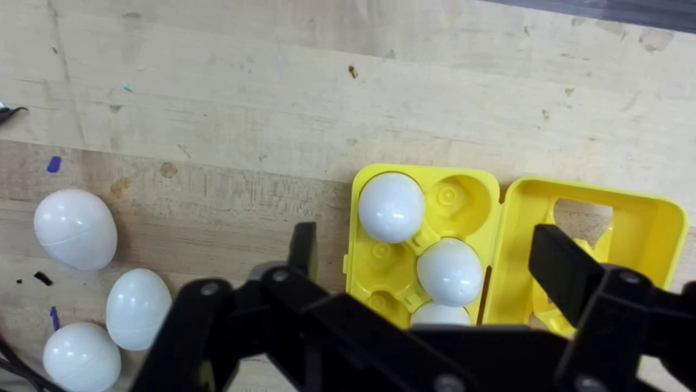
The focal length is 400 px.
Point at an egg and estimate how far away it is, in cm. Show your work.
Pixel: (391, 207)
Endpoints: (391, 172), (391, 243)
Size in the image = 243 - 172 = 71 px
Physical size ≈ 4.7 cm
Distance = focal length × physical size / size in the image = 400 × 4.7 / 71 = 26.5 cm
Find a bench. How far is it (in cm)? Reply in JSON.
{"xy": [228, 81], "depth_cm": 27.9}
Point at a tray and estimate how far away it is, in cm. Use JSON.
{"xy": [462, 210], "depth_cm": 30.3}
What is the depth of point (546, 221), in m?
0.299
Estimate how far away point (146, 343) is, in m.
0.297
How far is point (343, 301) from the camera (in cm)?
9.6
